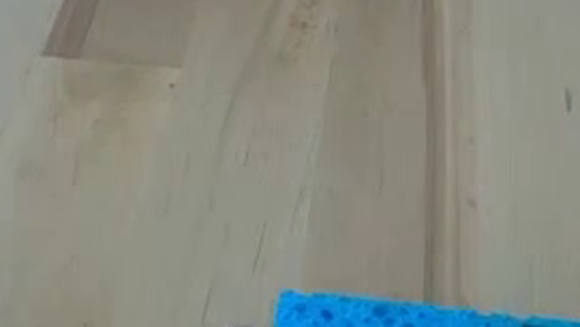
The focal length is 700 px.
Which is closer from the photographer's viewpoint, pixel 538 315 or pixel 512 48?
pixel 538 315

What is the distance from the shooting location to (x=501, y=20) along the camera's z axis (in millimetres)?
222

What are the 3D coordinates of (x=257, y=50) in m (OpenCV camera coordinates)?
(-0.009, -0.034, 0.215)

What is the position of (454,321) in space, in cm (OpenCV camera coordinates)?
(3.6, 3.4, 14.5)

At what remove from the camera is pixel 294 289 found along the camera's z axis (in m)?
0.167

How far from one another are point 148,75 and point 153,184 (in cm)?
4.0

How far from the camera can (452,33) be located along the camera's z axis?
0.219 m

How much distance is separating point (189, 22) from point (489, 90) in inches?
3.71

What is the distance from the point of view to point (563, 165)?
0.615 feet

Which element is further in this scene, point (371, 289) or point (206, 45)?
point (206, 45)

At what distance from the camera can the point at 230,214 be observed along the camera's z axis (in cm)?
18.0

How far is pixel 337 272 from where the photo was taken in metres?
0.169

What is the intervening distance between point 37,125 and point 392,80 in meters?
0.102

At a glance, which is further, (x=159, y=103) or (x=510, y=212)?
(x=159, y=103)

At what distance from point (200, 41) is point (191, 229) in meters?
0.067

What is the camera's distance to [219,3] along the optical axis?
228mm

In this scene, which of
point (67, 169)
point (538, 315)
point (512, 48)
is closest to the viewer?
point (538, 315)

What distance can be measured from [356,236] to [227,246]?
0.033 metres

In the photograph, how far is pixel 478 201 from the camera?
0.181 meters

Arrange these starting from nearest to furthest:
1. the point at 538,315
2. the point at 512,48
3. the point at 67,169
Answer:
the point at 538,315, the point at 67,169, the point at 512,48

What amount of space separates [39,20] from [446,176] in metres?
0.134

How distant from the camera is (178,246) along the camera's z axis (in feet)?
0.573

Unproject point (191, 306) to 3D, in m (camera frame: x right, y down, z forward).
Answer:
(-0.023, 0.034, 0.164)
